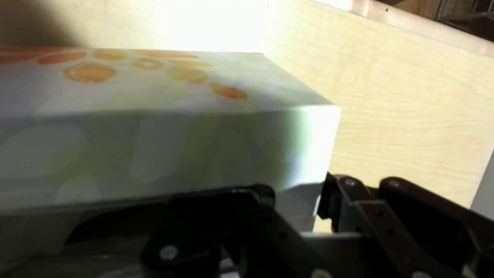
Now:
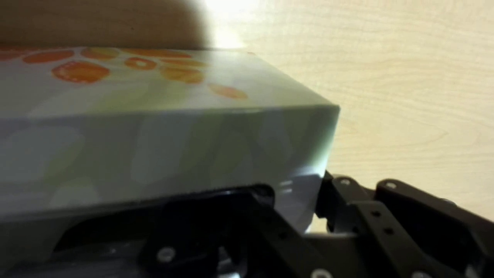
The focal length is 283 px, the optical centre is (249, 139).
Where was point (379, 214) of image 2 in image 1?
on the gripper
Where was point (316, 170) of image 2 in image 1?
moved
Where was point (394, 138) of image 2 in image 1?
hidden
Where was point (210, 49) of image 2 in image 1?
hidden
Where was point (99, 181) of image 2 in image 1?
moved
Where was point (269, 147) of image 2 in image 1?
moved
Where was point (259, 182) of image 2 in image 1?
moved
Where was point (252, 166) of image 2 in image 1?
moved
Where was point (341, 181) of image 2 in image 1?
on the gripper
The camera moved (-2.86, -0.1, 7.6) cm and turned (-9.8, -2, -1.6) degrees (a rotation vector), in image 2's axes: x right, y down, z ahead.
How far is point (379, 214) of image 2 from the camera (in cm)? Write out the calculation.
Match in image 1: it moves with the camera, so can't triangulate
Depth ≈ 9.9 cm
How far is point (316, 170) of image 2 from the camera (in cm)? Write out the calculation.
Match in image 1: it moved, so can't triangulate
Depth ≈ 12.8 cm
